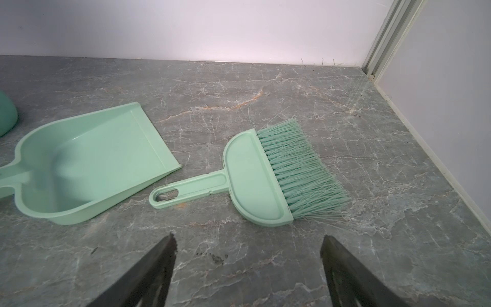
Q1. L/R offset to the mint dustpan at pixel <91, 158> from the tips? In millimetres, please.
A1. left: 191 mm

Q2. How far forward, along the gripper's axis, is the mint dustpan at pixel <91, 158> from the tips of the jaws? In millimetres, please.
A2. 124 mm

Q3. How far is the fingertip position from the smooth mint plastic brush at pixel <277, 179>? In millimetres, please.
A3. 114 mm

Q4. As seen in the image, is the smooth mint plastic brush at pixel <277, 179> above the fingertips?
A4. yes

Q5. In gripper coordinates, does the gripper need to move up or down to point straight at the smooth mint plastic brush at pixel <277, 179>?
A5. down

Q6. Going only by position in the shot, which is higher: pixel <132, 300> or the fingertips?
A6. the fingertips

